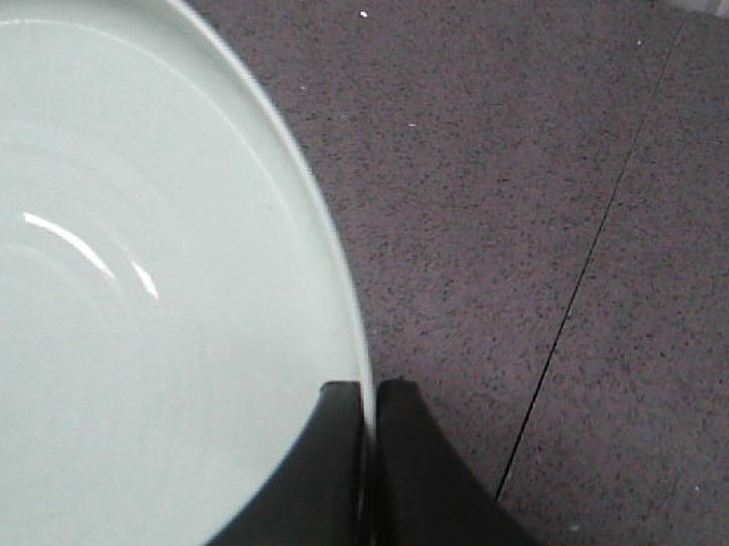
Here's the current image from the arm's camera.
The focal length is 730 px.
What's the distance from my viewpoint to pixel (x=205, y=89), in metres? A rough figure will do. Roughly 0.15 m.
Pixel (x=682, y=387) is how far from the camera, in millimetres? 438 mm, roughly.
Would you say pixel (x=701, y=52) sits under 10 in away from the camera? no
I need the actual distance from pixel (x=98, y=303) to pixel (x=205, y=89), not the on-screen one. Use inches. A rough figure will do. Around 2 in, point to point.
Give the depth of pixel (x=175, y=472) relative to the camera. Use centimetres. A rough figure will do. It's roughly 16 cm from the lens.
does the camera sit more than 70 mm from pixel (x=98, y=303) yes
